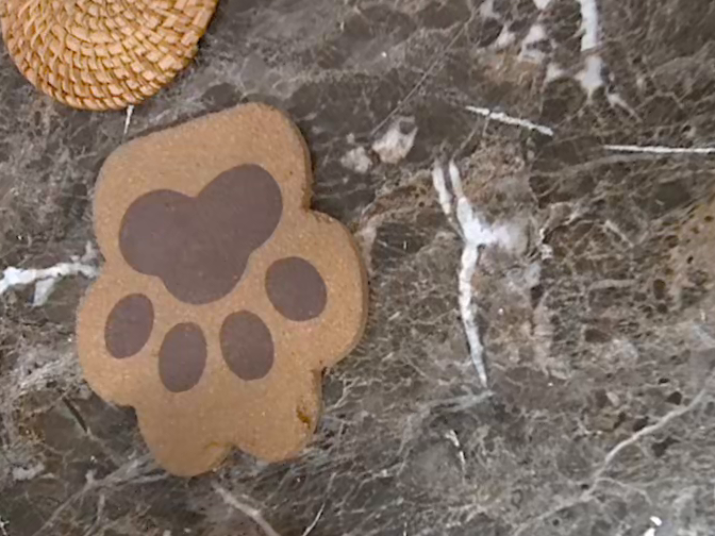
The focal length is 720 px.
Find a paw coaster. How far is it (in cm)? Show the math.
Location: (221, 312)
Endpoints: (160, 132), (270, 461)
Apparent size = sqrt((270 - 160)**2 + (461 - 132)**2) = 347 px
True size ~ 12.1 cm
Depth = focal length * true size / apparent size = 720 * 12.1 / 347 = 25.1 cm
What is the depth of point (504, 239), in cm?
23.4
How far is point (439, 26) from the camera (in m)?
0.243
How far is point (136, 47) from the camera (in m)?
0.273
